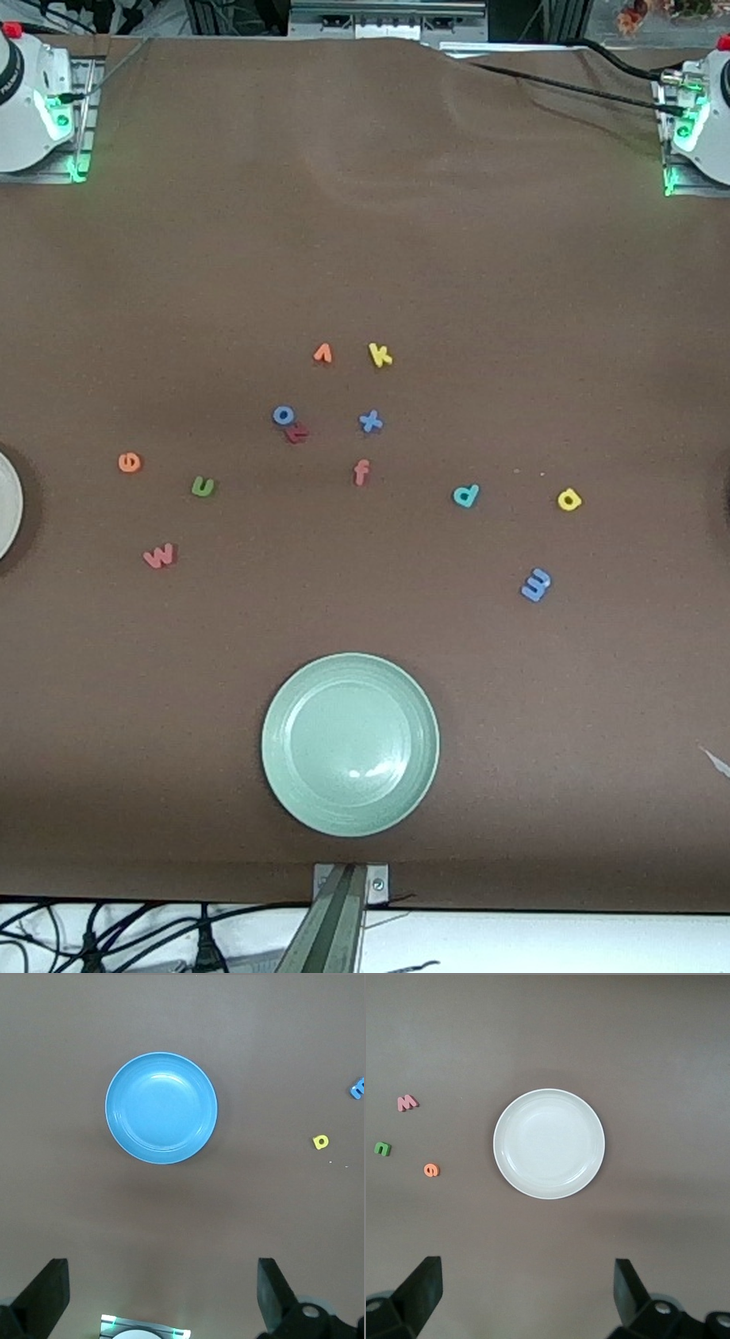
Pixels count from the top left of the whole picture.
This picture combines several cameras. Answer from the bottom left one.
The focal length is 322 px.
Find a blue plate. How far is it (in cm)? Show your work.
Position in the image: (161, 1108)
Endpoints: (105, 1108), (218, 1108)
Apparent size = 218 - 105 = 113 px
Actual size ~ 19.8 cm
Distance = focal length * actual size / apparent size = 322 * 19.8 / 113 = 56.4 cm
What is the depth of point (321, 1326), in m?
0.10
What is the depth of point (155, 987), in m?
0.54
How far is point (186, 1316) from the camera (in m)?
0.69
